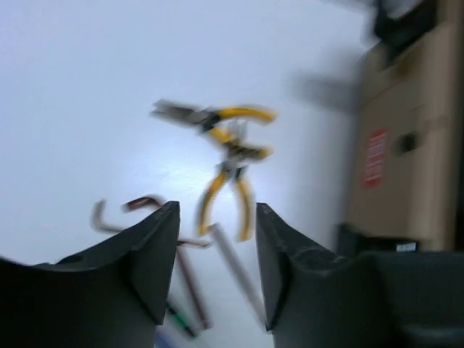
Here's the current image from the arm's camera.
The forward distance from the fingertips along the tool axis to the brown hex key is 121mm.
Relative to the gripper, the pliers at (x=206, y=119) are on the left.
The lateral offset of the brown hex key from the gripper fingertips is 95mm left.
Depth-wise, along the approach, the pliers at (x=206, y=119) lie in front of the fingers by 221mm.
